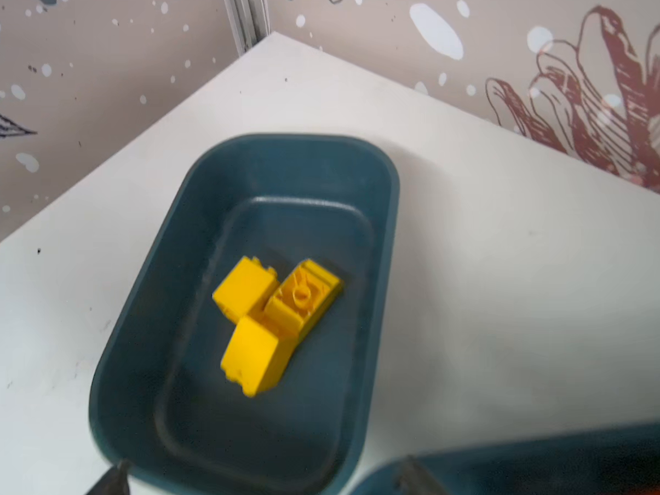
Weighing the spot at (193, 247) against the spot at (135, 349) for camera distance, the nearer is the spot at (135, 349).
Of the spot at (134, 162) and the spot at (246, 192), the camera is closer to the spot at (246, 192).
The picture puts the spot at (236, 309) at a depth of 25cm.
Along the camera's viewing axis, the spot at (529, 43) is 34cm out.
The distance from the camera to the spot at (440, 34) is 38cm.
